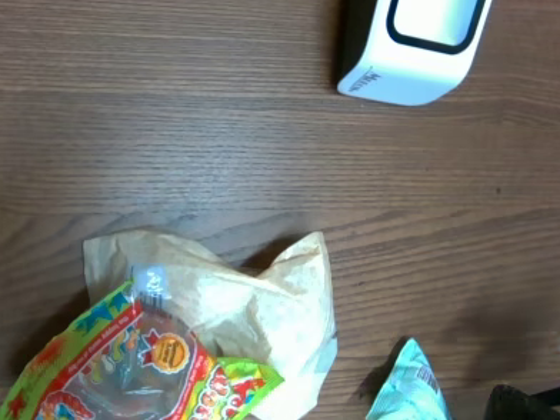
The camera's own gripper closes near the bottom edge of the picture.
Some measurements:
How far ahead of the fingertips, along the gripper's axis, is the white rounded plastic barcode scanner @ (415,26)? No need to be exact.

0.29 m.

Operator question: is the white rounded plastic barcode scanner @ (415,26) on the right of the gripper? Return a boolean.

True

